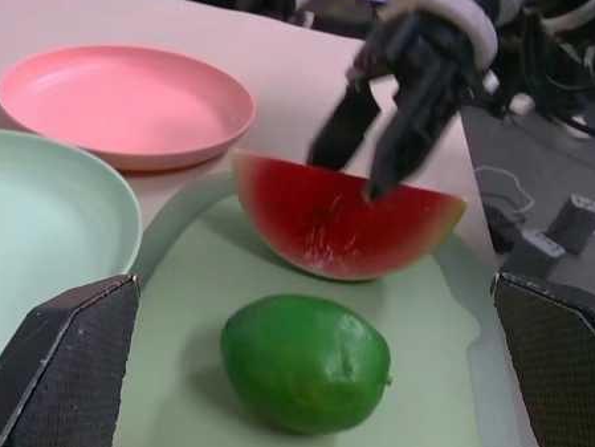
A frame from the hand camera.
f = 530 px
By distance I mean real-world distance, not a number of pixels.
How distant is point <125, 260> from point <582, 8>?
~0.299 m
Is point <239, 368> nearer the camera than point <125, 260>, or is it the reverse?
point <239, 368>
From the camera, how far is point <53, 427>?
~0.062 m
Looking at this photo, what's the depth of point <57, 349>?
~0.063 m
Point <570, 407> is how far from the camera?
~0.076 m
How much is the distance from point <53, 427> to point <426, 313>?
~0.218 m
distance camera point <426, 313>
~0.258 m
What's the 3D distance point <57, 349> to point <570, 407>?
~0.072 m
